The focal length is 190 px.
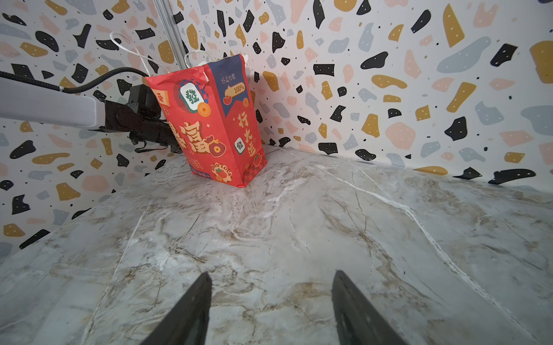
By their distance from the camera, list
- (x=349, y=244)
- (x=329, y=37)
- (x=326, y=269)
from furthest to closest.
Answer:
(x=329, y=37)
(x=349, y=244)
(x=326, y=269)

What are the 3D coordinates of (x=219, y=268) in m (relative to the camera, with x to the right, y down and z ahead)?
(-0.086, 0.148, 0.313)

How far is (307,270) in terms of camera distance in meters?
0.285

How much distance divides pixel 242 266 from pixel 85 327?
0.773ft

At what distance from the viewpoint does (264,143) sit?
0.696m

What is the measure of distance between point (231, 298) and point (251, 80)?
538 mm

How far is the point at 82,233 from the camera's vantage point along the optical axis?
450 mm

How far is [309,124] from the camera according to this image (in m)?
0.555

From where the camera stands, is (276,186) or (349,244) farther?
(276,186)

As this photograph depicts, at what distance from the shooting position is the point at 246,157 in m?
0.467

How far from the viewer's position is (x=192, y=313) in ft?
0.233

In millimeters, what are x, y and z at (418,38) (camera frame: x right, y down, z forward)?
(256, -218, 338)

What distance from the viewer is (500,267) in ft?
0.794

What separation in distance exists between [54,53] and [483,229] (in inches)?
37.38

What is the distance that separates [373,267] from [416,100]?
31.7 cm

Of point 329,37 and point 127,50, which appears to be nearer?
point 329,37

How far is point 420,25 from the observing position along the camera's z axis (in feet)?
1.078

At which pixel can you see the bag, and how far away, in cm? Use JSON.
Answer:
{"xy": [209, 125], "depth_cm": 40.0}
